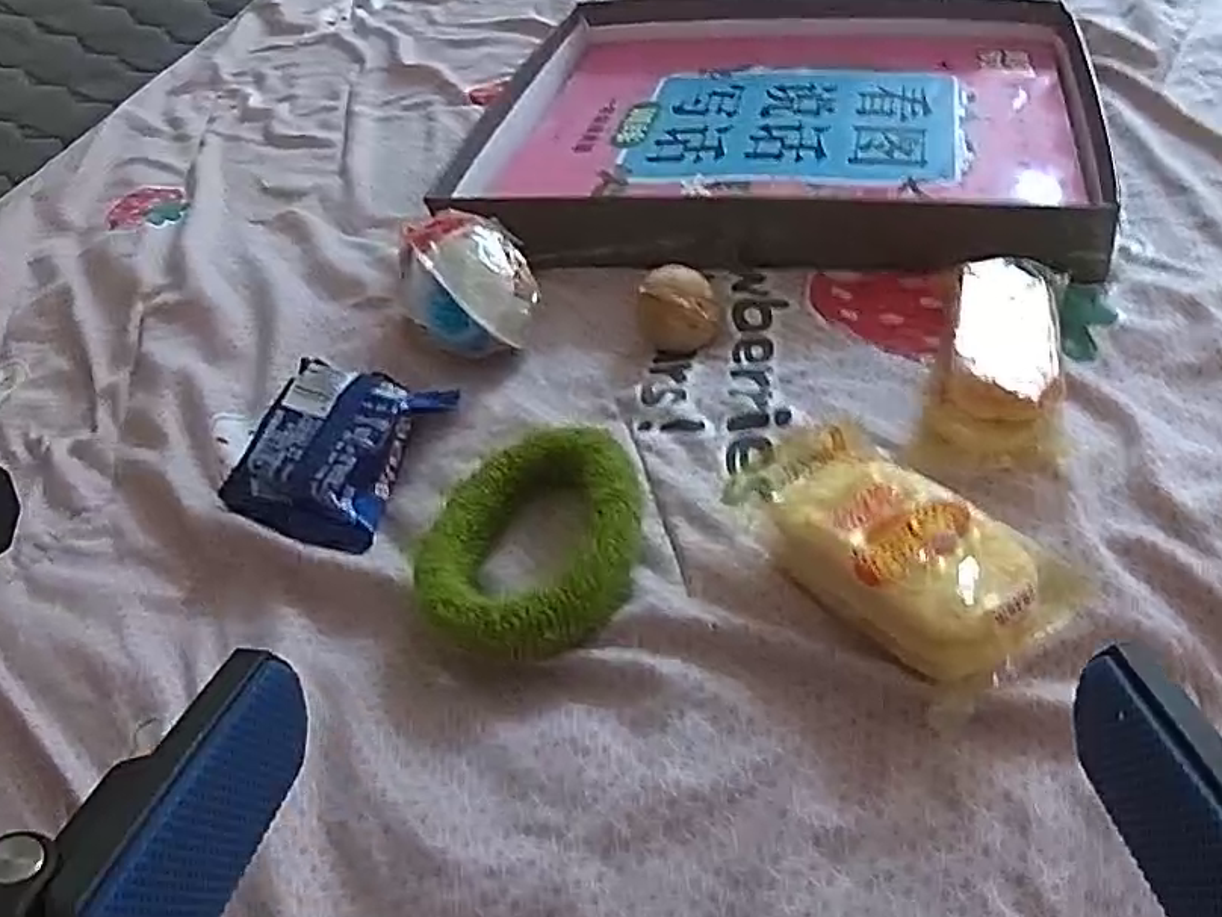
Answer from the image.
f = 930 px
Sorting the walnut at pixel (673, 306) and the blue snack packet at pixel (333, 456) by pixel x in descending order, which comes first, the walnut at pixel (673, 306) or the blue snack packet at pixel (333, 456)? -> the walnut
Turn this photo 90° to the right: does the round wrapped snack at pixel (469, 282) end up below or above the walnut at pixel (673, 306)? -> above
